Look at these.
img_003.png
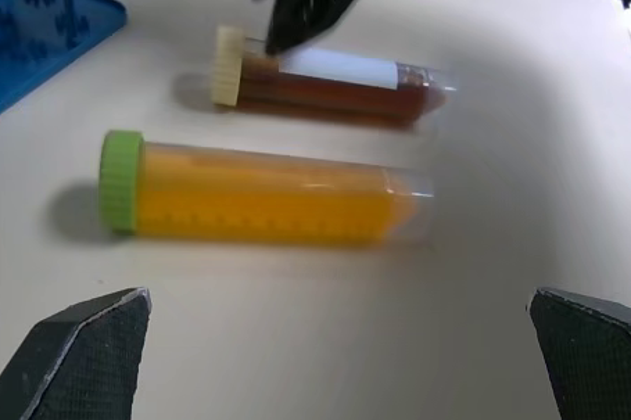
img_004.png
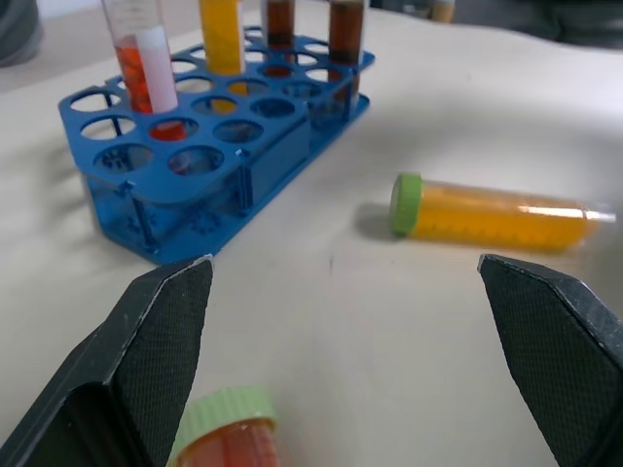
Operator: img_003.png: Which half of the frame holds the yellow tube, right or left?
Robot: left
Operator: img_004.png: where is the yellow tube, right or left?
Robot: right
